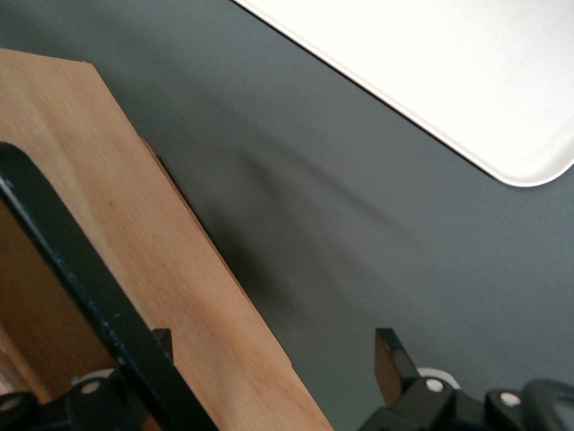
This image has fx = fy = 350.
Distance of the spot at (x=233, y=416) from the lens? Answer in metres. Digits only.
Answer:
0.163
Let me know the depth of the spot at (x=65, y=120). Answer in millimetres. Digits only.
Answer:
170
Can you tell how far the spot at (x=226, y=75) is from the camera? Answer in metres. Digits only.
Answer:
0.358
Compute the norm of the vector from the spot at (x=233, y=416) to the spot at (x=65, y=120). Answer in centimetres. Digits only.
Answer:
16.6
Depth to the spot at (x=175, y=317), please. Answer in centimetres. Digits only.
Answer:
16.7
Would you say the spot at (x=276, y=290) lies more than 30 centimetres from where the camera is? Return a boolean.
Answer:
True
